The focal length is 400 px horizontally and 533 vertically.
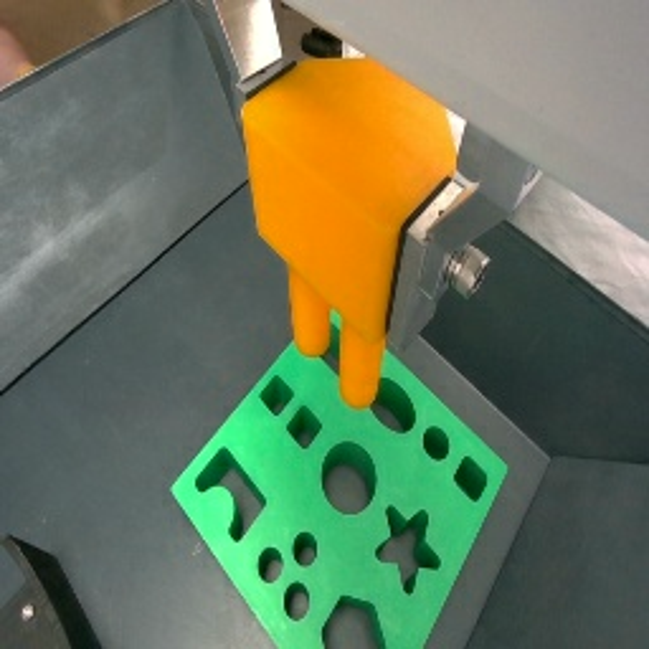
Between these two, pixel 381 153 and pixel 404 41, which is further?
pixel 381 153

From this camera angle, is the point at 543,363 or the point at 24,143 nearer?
the point at 543,363

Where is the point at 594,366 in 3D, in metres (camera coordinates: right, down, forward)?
(0.257, 0.029, 0.363)

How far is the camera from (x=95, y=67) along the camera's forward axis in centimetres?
50.0

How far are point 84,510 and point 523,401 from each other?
1.552 ft

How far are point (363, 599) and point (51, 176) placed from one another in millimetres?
496

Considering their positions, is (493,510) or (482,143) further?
(493,510)

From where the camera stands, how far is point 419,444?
15.32 inches

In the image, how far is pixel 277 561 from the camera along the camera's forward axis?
385 mm

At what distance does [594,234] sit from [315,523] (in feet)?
1.36

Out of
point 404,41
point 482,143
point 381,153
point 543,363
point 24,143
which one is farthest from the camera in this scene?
point 24,143

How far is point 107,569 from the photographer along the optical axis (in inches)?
15.03

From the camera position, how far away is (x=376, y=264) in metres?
0.12

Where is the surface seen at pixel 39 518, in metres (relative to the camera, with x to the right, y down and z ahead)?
(-0.284, 0.149, 0.400)

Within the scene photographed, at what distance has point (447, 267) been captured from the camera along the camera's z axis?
12.1 centimetres

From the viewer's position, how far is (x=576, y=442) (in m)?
0.41

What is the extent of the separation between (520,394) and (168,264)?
45.6 cm

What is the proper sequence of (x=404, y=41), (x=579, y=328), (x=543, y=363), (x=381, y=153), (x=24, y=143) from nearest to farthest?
(x=404, y=41), (x=381, y=153), (x=579, y=328), (x=543, y=363), (x=24, y=143)

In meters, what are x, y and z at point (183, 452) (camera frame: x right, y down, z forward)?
(-0.146, 0.105, 0.432)

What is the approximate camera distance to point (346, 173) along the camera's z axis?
0.402 feet

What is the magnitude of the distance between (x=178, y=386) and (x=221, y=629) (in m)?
0.20

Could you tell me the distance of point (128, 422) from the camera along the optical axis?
445 millimetres

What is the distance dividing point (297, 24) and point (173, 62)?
10.65 inches
